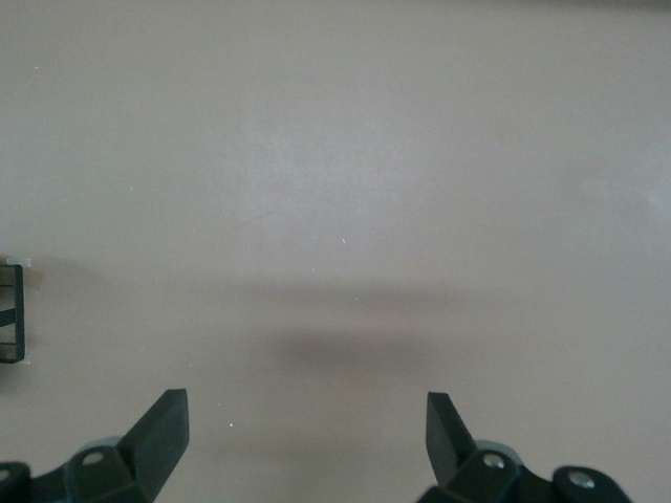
Judging from the image, how far is the surface at column 441, row 296 from the rack at pixel column 12, row 314, in cm?
Answer:
The rack at pixel column 12, row 314 lies at a distance from the surface at column 441, row 296 of about 56.7 centimetres.
The surface at column 56, row 110 and the surface at column 318, row 410: distance, in cm?
Answer:
The Euclidean distance from the surface at column 56, row 110 to the surface at column 318, row 410 measures 52.8 centimetres.
Please determine whether the surface at column 506, row 458 is closer to the camera than the surface at column 257, row 151.
Answer:
Yep
Along the viewing direction, how far away is the rack at pixel column 12, row 314, in cm?
Answer:
The camera depth at the rack at pixel column 12, row 314 is 52.4 centimetres.
Tell me how far into the scene the surface at column 177, row 289 sits, measured from the camera. Report lengths in cm.
Answer:
Looking through the camera, the surface at column 177, row 289 is about 54.4 centimetres away.
Where along the depth axis is the surface at column 499, row 294, counting from the camera, in cm?
Answer:
The picture puts the surface at column 499, row 294 at a depth of 55.2 centimetres.
